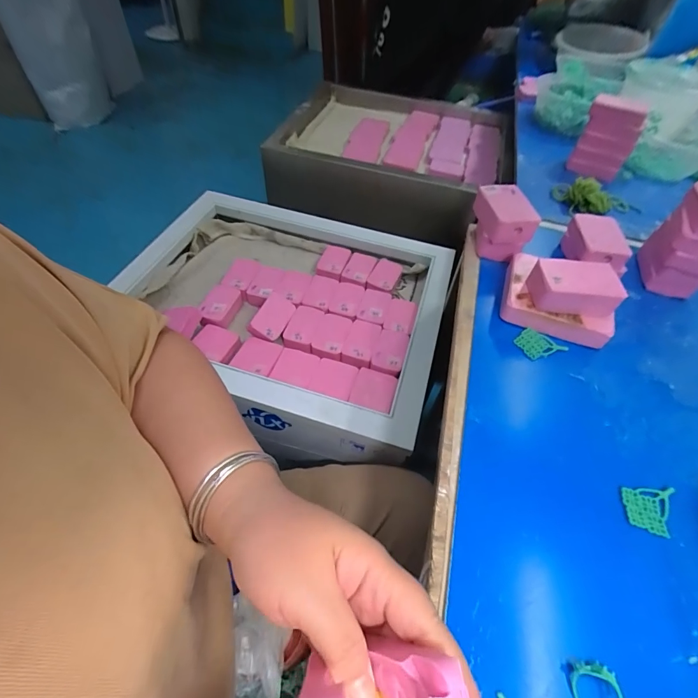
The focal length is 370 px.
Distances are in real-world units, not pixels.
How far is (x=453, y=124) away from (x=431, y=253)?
45.9 cm

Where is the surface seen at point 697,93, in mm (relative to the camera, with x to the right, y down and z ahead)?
(547, -401, 582)

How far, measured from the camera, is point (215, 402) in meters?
0.271

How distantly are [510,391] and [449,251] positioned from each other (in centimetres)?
41.7

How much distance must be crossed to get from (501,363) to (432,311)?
0.251 meters

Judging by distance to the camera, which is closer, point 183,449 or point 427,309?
point 183,449

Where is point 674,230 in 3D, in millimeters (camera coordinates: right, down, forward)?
(323, -117, 368)

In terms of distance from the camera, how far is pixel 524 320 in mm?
354

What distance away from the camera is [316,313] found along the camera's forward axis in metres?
0.589

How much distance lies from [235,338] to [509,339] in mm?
379

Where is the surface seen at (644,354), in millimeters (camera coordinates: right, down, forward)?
(278, 5, 350)

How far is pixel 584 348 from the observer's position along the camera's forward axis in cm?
34.9

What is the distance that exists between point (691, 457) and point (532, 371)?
0.422 ft

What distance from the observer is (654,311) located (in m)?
0.387

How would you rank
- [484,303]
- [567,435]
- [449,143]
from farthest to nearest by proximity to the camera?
[449,143] > [484,303] > [567,435]

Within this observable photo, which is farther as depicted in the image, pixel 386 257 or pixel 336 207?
pixel 336 207

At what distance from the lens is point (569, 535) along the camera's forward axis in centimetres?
25.0

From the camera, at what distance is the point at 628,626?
0.730 ft

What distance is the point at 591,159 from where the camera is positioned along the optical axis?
1.792 ft

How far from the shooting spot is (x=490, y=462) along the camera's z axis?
0.278 metres

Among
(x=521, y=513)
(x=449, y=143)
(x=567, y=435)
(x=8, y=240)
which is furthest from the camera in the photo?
(x=449, y=143)

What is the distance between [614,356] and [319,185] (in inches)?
26.78

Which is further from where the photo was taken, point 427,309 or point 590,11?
point 590,11
